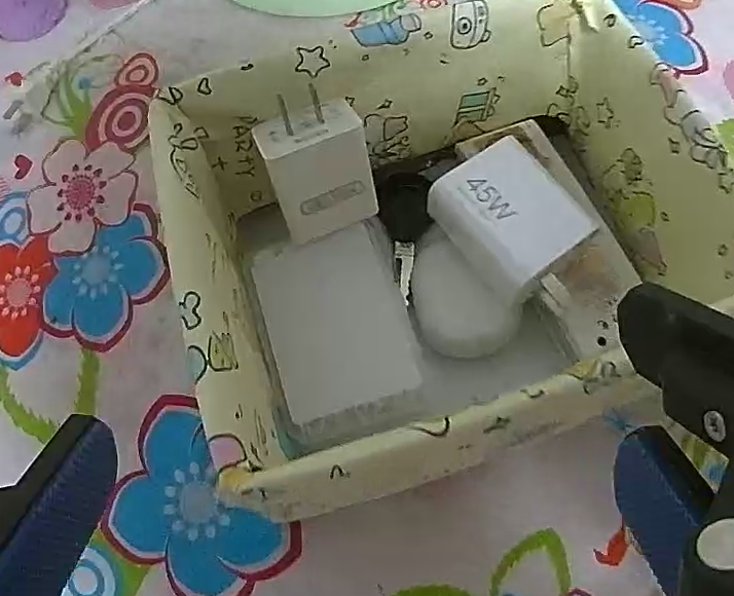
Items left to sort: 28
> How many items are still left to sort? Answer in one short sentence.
There are 28 items left to sort.
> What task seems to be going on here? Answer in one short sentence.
Small items seem to be getting put into or taken out of an open box with a gripper.
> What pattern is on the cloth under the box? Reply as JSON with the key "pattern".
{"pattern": "colourful flowers"}
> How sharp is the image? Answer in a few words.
Somewhat soft and grainy
> How far does the cream fabric box at x=438, y=443 lie from the point of view of this shot (inches)? Digits only.
6.5
